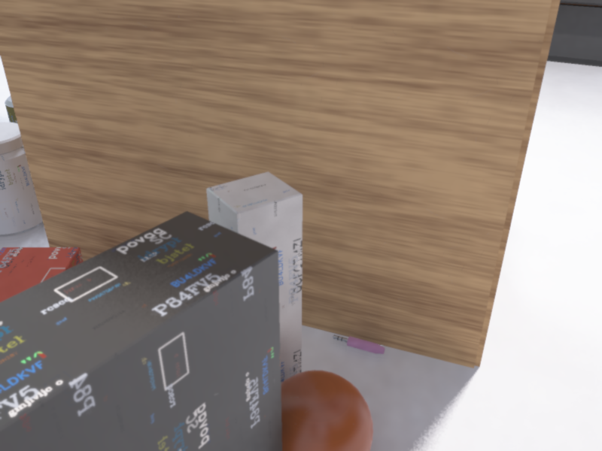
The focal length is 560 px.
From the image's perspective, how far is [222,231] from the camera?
273mm

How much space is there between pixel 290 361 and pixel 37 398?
0.233 m

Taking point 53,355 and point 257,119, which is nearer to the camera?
point 53,355

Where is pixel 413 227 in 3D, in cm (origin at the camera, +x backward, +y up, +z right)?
(-42.6, -0.1, 8.5)

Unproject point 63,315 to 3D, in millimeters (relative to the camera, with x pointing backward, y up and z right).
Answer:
(-217, -35, -92)

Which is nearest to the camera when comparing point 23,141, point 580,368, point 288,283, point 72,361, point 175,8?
point 72,361

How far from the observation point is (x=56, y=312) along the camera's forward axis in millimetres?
219

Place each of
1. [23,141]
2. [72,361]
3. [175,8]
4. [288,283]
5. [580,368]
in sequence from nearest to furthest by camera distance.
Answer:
[72,361]
[288,283]
[175,8]
[580,368]
[23,141]

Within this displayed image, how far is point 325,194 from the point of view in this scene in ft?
1.445

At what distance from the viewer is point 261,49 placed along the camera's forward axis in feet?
1.322

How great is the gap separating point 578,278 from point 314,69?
37.2cm

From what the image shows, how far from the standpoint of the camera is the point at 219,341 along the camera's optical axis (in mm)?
245

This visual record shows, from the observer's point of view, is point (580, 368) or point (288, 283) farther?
point (580, 368)

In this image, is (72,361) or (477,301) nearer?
(72,361)

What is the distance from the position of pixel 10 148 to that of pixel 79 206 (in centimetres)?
13.5

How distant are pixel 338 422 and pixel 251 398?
7.8 centimetres

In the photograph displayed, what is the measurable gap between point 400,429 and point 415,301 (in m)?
0.101

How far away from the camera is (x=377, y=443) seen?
0.402m

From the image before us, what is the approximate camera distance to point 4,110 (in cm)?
104.7

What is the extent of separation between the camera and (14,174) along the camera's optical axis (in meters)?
0.620

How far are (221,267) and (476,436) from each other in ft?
0.871

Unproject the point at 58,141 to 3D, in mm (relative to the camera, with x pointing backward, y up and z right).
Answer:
(-517, 77, -224)

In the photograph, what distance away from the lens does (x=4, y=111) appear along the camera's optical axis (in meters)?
1.039
